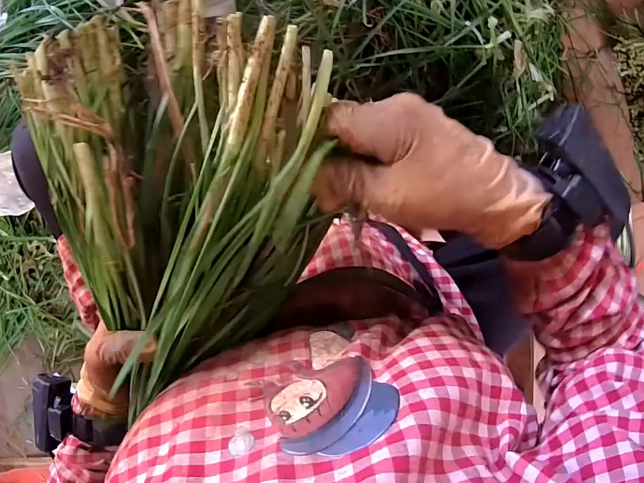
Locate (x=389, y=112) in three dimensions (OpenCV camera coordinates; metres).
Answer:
(0.034, -0.062, 0.191)

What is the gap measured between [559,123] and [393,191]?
0.338 feet

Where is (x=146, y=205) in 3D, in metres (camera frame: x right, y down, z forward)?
(-0.103, -0.022, 0.227)

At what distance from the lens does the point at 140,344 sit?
0.220m

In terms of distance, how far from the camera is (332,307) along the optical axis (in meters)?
0.310

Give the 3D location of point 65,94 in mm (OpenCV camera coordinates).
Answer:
(-141, -86, 189)

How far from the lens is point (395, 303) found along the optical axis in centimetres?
32.3

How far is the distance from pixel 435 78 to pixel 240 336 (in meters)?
0.431

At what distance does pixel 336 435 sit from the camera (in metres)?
0.182

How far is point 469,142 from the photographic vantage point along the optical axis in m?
0.199

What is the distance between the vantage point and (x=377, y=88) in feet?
1.701

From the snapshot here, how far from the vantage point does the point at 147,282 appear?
236mm

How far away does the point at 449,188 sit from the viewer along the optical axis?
0.629ft

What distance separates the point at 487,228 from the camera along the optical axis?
0.660 ft
